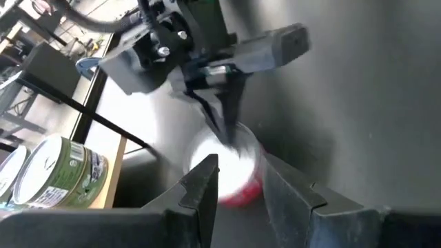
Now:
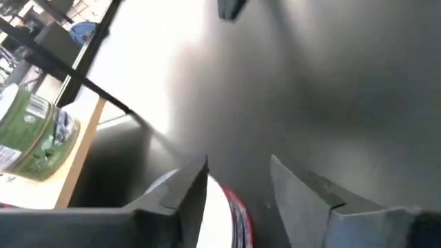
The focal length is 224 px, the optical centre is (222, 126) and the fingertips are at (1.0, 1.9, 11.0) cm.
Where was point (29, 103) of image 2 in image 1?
[71, 150]
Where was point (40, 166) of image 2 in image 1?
[81, 200]
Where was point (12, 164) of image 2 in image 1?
[61, 201]
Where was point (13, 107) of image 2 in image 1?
[61, 156]
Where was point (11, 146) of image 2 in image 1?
[60, 187]
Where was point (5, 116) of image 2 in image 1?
[56, 164]
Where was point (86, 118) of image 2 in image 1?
[112, 155]
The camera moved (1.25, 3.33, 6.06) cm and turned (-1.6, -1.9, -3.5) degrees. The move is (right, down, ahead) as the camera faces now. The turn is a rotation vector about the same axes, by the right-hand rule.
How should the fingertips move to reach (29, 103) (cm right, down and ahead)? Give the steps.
Match in image 1: (71, 150)
Lens distortion: small
With the camera's turn undone = (71, 150) rotated by (1.6, 1.9, 3.5) degrees = (81, 134)
Disparity in x = 81 - 29 = 52 px
Pixels from centre = 81 - 222 = -141 px
Depth = (focal length × move right - pixels from centre × move ahead) / disparity = (224 × 1.25 - (-141) × 6.06) / 52 = (280 - (-854.46)) / 52 = 1134.46 / 52 = 21.8 cm
Right of the camera ≈ -19.1 cm
Down from the camera ≈ -2.2 cm
Offset = (right, down, depth) - fingertips = (-19.1, -2.2, 21.8) - (1.0, 1.9, 11.0) = (-20.1, -4.1, 10.8) cm
Between the fingers? no
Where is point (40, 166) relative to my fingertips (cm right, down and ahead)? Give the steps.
Match in image 1: (81, 200)
Lens distortion: small
With the camera's turn undone = (81, 200) rotated by (1.6, 1.9, 3.5) degrees = (88, 183)
Disparity in x = 88 - 40 = 48 px
Pixels from centre = 88 - 222 = -134 px
Depth = (focal length × move right - pixels from centre × move ahead) / disparity = (224 × 1.25 - (-134) × 6.06) / 48 = (280 - (-812.04)) / 48 = 1092.04 / 48 = 22.8 cm
Right of the camera ≈ -18.8 cm
Down from the camera ≈ 4.1 cm
Offset = (right, down, depth) - fingertips = (-18.8, 4.1, 22.8) - (1.0, 1.9, 11.0) = (-19.8, 2.2, 11.8) cm
Between the fingers? no
